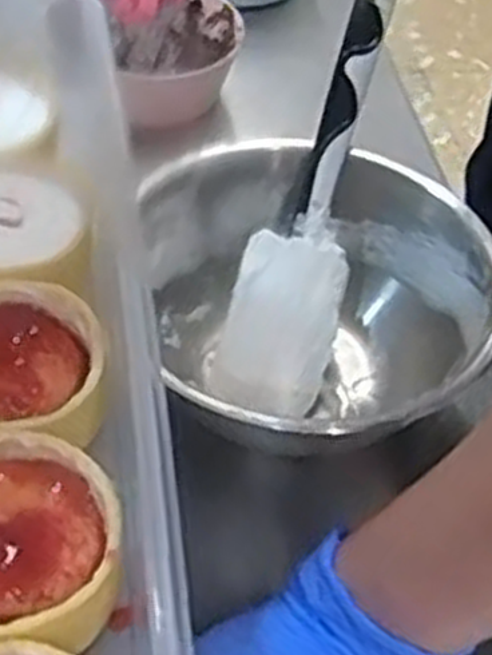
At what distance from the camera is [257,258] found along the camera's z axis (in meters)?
0.479

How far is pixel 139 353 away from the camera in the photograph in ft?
1.028

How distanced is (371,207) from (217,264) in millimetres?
79

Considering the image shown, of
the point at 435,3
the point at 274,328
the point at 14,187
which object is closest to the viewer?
the point at 14,187

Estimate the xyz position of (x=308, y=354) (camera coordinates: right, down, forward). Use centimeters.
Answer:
(2.7, 1.1, 47.3)

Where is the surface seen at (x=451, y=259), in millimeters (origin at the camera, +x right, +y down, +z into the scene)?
(92, -31, 478)

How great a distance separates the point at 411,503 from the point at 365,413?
0.449ft

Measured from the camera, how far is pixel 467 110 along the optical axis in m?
2.035

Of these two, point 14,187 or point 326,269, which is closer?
point 14,187

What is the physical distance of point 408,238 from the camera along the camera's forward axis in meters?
0.493

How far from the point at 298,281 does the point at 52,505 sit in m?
0.192

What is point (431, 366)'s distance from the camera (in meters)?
0.476

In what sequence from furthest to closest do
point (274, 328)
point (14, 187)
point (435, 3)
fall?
point (435, 3) → point (274, 328) → point (14, 187)

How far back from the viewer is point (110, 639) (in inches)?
12.48

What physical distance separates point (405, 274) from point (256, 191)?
0.270ft

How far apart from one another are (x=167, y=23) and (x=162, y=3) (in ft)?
0.053

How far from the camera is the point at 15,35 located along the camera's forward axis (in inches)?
17.52

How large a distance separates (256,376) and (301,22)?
35.4 cm

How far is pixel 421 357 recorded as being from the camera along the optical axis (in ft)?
1.577

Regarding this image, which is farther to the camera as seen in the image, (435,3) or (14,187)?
(435,3)

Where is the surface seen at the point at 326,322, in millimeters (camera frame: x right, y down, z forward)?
(36, -3, 477)

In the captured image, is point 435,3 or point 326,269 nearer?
point 326,269

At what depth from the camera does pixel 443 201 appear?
47.5 centimetres
